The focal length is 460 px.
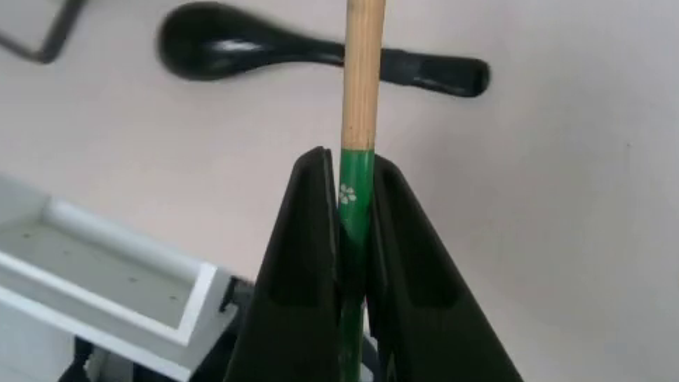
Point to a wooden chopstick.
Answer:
(366, 25)

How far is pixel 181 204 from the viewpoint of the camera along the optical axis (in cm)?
24.2

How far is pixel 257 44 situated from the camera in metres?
0.226

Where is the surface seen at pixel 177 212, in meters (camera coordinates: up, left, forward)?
(-0.012, 0.087, 0.242)

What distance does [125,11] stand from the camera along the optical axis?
241 millimetres

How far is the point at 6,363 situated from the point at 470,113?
1.304 m

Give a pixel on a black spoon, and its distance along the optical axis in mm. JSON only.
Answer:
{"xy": [270, 47], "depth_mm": 227}

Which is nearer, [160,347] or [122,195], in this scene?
[122,195]

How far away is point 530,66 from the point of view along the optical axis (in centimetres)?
24.4

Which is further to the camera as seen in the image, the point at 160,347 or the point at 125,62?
the point at 160,347

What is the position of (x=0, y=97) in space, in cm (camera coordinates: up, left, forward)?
(5.2, 18.9, 24.2)

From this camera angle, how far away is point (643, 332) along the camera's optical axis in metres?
0.245

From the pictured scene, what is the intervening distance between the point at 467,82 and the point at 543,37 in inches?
1.98

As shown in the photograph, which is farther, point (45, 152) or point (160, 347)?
point (160, 347)

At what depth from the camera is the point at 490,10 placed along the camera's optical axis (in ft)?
0.800

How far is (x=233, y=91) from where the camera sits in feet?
0.794

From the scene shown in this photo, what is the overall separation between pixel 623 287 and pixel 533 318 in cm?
4.8

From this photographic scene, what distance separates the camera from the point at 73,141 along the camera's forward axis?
9.55 inches

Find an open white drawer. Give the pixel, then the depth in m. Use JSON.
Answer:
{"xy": [75, 264], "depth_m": 0.607}

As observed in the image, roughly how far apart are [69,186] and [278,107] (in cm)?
12.3
